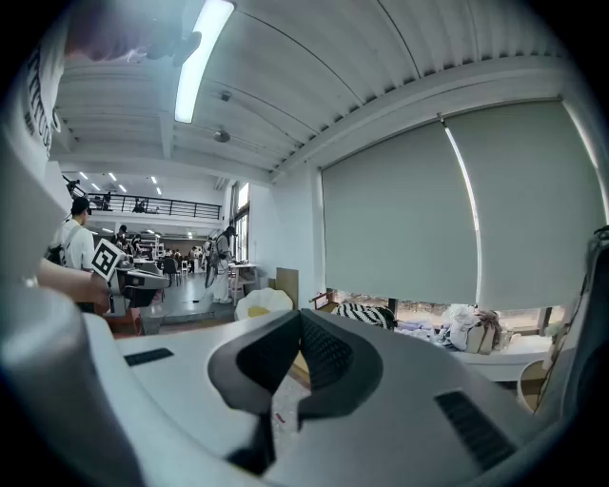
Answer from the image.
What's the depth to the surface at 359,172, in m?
1.629 meters
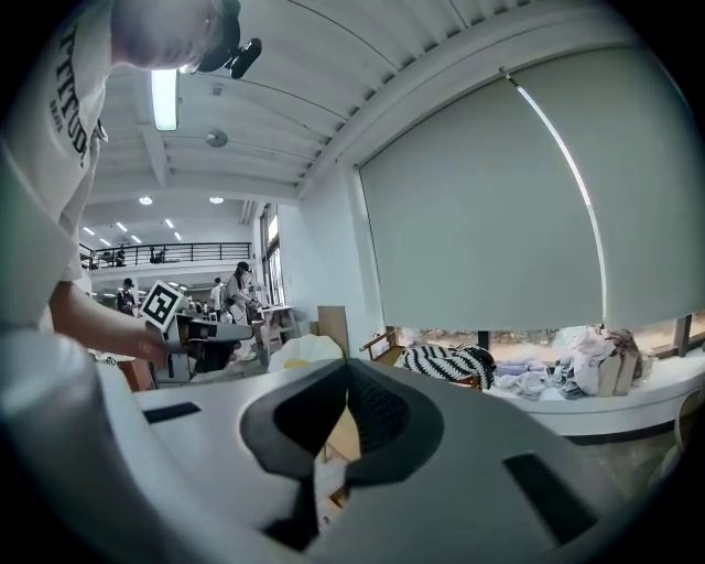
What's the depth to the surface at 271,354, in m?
2.141 meters
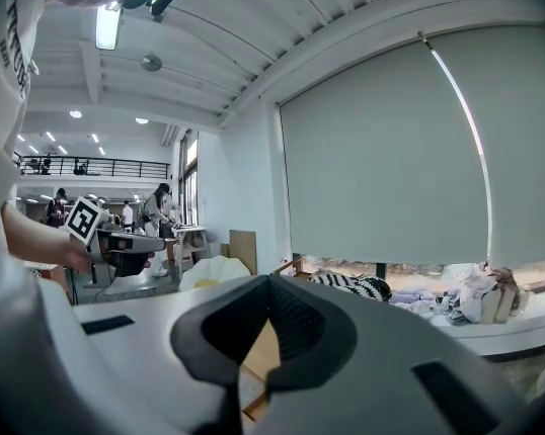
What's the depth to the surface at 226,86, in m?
1.507 meters
